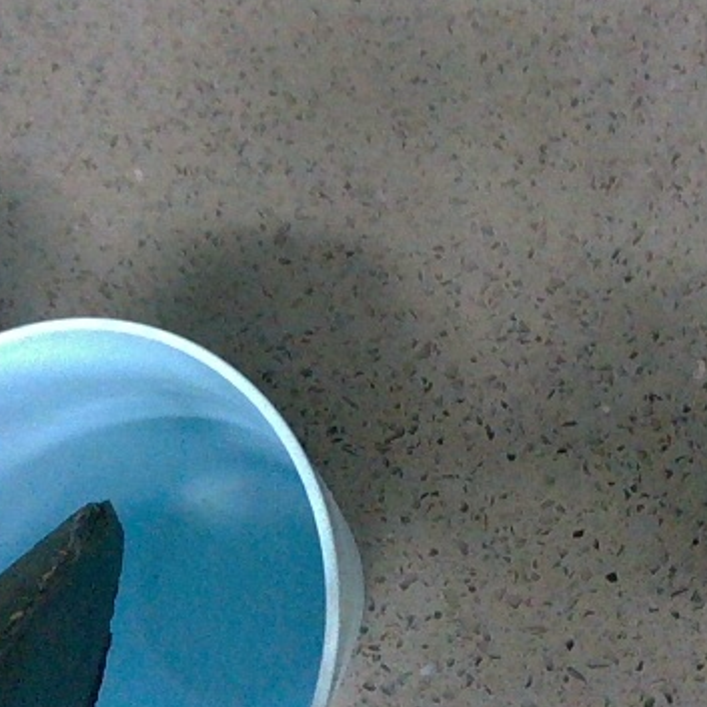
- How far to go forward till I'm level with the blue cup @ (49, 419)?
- 1.6 in
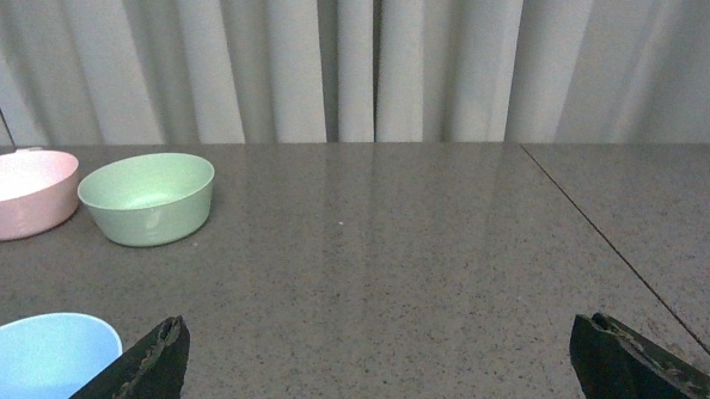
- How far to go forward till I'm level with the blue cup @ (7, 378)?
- 3.0 in
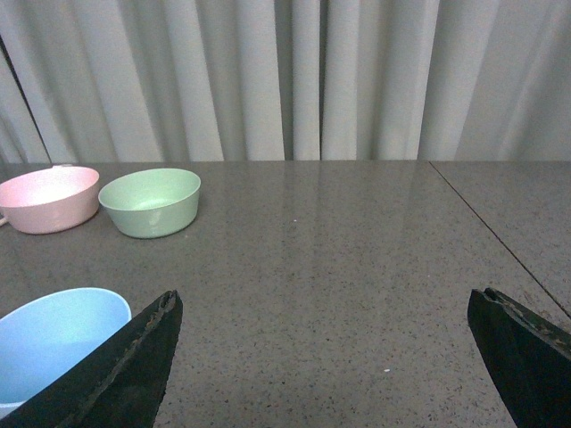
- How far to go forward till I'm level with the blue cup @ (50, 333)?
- 3.1 in
